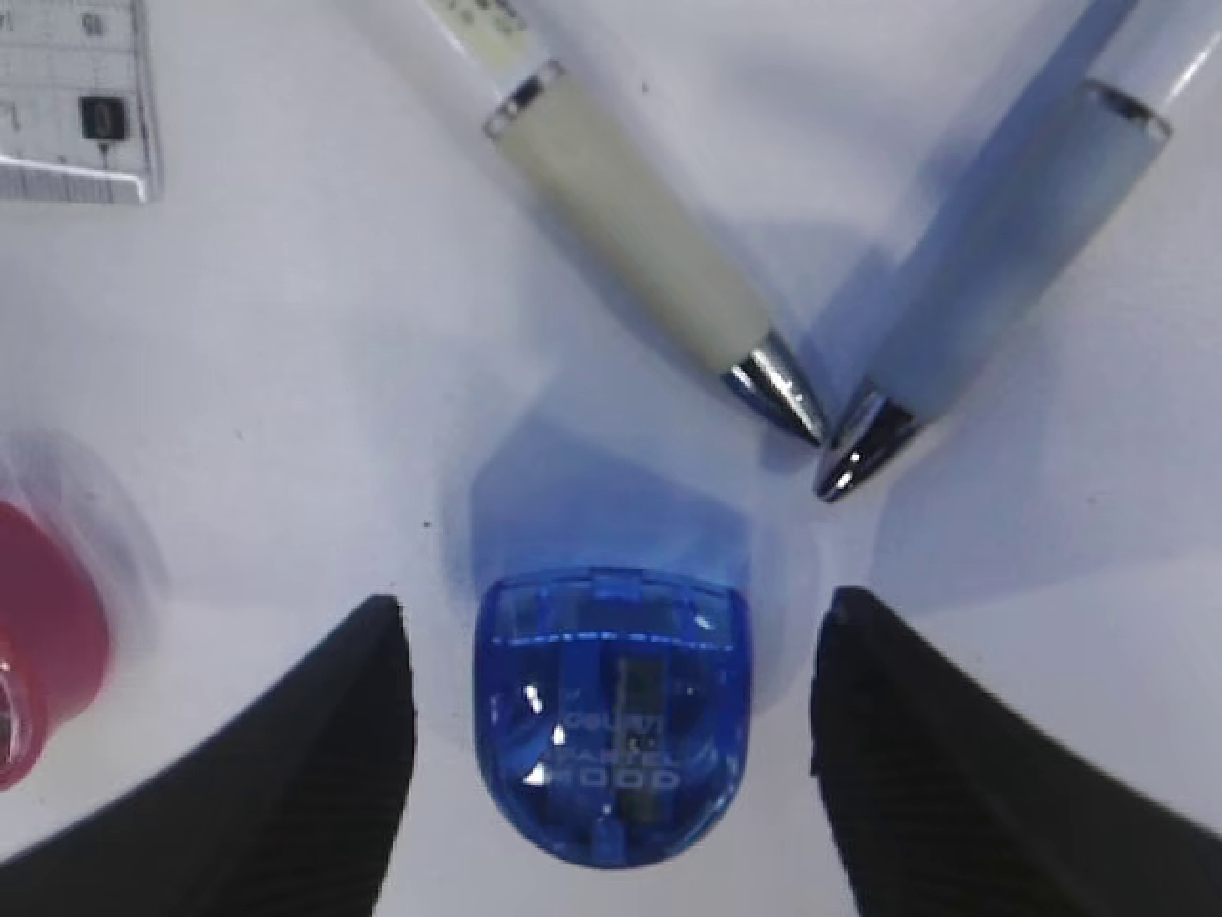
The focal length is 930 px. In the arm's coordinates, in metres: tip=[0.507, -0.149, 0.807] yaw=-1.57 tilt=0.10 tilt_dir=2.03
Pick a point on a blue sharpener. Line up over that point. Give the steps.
Blue sharpener: at (608, 717)
Where the gripper would land: (605, 618)
Error right in the image ≈ 0.001 m
Error up in the image ≈ -0.011 m
Image right, in the arm's axes = (cos(yaw), sin(yaw)) = (cos(-1.57), sin(-1.57)) = (0.001, -1.000)
Image up, in the arm's axes = (-sin(yaw), cos(yaw)) = (1.000, 0.001)
Move = error right × image right + error up × image up = 0.001 × (0.001, -1.000) + (-0.011) × (1.000, 0.001) = (-0.011, -0.001) m
Goal = tip + move = (0.507, -0.149) + (-0.011, -0.001) = (0.496, -0.150) m
Length of the move = √((-0.011)² + (-0.001)²) = 0.011 m
Lined up to begin with (within 0.02 m)? 0.011 < 0.02, so yes
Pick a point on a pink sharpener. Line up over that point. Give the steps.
Pink sharpener: at (39, 640)
Where the gripper would land: (605, 618)
Error right in the image ≈ -0.076 m
Error up in the image ≈ -0.008 m
Image right, in the arm's axes = (cos(yaw), sin(yaw)) = (cos(-1.57), sin(-1.57)) = (0.001, -1.000)
Image up, in the arm's axes = (-sin(yaw), cos(yaw)) = (1.000, 0.001)
Move = error right × image right + error up × image up = -0.076 × (0.001, -1.000) + (-0.008) × (1.000, 0.001) = (-0.008, 0.076) m
Goal = tip + move = (0.507, -0.149) + (-0.008, 0.076) = (0.499, -0.073) m
Length of the move = √((-0.008)² + 0.076²) = 0.076 m
Lined up to begin with (within 0.02 m)? 0.076 ≥ 0.02, so no
